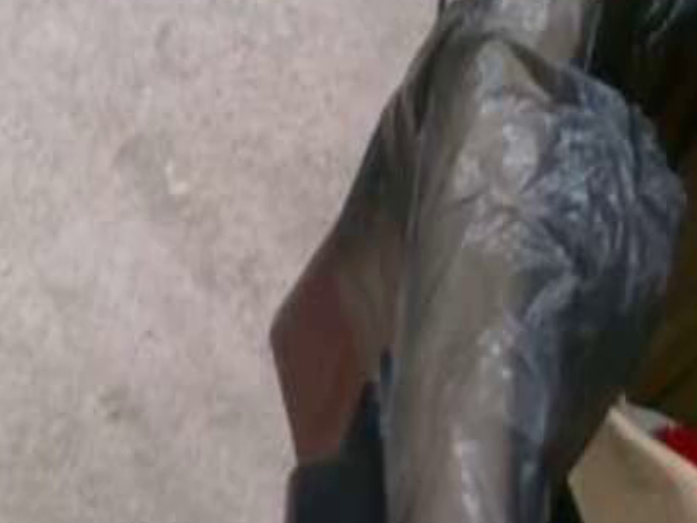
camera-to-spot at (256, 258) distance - 59.7 centimetres
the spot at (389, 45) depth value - 70.8 centimetres
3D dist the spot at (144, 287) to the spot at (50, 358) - 7.4 centimetres
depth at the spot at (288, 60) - 70.7 centimetres
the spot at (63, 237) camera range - 62.1 centimetres
